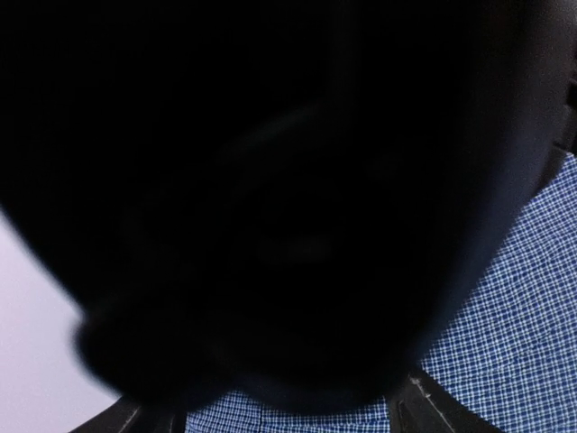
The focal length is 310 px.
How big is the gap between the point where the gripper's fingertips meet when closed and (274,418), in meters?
0.236

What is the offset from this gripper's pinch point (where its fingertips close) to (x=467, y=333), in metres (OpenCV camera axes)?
(0.149, 0.047, 0.115)

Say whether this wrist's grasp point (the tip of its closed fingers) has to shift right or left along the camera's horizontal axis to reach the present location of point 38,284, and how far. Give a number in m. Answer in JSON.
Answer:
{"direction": "left", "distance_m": 0.344}

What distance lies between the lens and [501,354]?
18.1cm

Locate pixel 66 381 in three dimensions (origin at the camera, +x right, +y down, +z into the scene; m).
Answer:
(-0.315, 0.242, 0.317)

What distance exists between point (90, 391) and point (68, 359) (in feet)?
0.201

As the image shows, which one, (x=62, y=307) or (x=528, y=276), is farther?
(x=62, y=307)

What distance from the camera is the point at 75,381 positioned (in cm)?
32.8

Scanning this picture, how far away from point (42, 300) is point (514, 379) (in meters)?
0.535

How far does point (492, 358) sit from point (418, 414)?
0.603 feet

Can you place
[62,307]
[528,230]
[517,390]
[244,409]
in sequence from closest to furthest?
[517,390] < [528,230] < [244,409] < [62,307]

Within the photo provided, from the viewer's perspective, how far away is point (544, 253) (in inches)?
7.56

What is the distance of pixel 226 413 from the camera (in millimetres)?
298

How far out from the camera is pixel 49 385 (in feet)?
0.970

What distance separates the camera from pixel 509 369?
170 mm

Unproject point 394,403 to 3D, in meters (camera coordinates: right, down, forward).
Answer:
(0.035, 0.062, 0.082)

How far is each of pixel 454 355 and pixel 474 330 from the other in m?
0.026

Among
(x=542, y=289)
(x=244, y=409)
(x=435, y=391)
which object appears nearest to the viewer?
(x=435, y=391)

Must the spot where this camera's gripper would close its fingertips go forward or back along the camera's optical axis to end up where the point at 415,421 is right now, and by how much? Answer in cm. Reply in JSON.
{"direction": "back", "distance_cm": 2.3}

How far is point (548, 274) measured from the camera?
18.4 cm

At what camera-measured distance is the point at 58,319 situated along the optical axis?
33.5 centimetres

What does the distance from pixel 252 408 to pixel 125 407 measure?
0.928 ft

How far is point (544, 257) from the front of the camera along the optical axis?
0.191m

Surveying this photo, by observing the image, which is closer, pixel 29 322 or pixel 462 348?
pixel 462 348

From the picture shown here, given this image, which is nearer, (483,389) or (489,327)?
(483,389)

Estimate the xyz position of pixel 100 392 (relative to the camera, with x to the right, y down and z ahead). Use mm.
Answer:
(-280, 273, 352)

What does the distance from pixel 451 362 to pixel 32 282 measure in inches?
19.59
